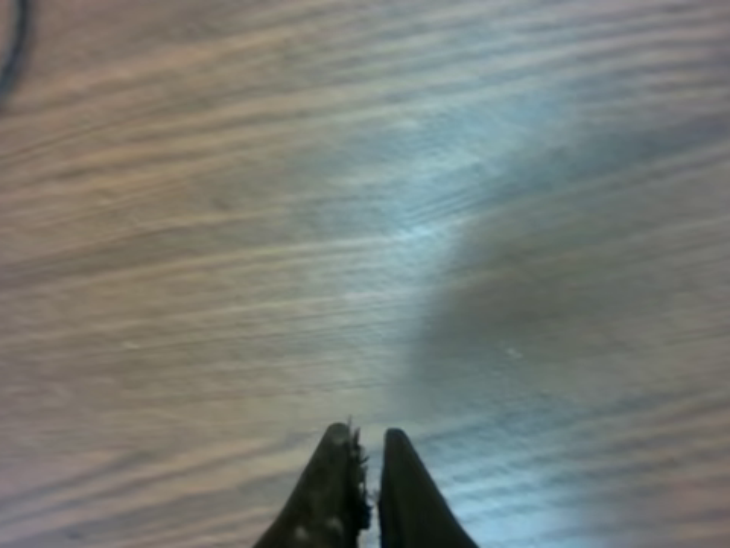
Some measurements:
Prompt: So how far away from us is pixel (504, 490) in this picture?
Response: 18.5 cm

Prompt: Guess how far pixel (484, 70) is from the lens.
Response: 17.1 cm

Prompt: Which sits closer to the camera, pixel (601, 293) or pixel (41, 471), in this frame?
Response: pixel (601, 293)

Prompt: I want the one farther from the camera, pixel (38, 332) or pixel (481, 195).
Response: pixel (38, 332)

